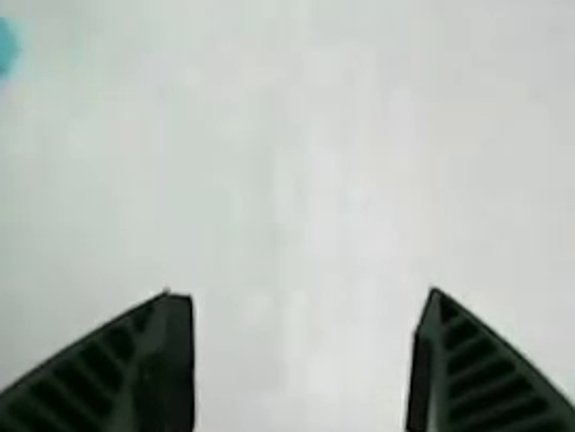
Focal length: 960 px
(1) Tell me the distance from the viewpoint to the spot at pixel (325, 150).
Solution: Close to 203 mm.
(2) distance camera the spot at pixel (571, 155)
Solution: Its depth is about 202 mm.
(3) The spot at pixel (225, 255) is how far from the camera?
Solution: 211 mm, roughly.
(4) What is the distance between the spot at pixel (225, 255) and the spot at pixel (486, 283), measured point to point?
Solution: Straight line: 57 mm.
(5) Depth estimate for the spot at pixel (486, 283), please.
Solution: Around 211 mm.
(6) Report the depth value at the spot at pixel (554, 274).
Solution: Depth: 210 mm.
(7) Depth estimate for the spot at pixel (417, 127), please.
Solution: Roughly 201 mm from the viewpoint.
